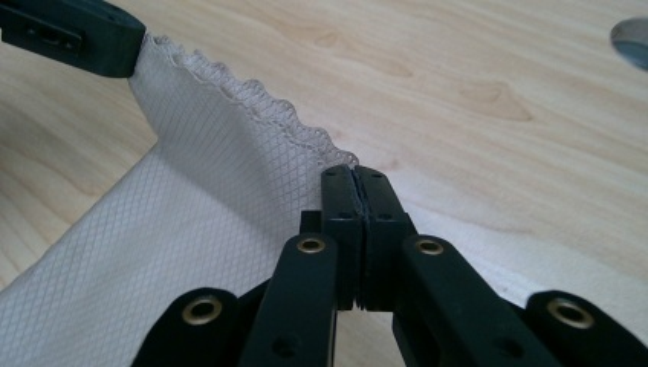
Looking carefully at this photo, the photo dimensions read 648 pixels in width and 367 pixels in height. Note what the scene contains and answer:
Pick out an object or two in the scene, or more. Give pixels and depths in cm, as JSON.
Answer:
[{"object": "disc", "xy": [631, 40], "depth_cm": 19.5}, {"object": "cloth", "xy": [184, 230], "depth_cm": 14.9}]

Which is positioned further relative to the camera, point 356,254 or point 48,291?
point 48,291

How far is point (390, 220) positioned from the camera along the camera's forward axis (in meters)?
0.076

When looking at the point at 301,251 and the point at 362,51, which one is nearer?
the point at 301,251

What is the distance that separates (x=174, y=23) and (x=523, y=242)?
0.801 feet

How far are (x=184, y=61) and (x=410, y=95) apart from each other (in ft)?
0.386

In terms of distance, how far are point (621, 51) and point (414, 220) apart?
0.545 feet

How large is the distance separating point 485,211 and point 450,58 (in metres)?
0.097

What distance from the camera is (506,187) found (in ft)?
0.509

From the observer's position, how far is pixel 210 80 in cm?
11.9

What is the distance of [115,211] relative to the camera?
6.18 inches

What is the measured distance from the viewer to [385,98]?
18.4cm

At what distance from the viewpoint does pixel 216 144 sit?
0.135 meters

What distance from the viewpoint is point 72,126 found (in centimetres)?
18.7

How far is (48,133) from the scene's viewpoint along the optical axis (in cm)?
18.5

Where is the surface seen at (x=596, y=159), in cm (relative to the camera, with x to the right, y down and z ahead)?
(13.2, -1.1, 15.9)

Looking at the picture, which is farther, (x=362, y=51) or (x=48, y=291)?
(x=362, y=51)

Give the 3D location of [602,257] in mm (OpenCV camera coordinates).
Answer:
(117, 31, 138)
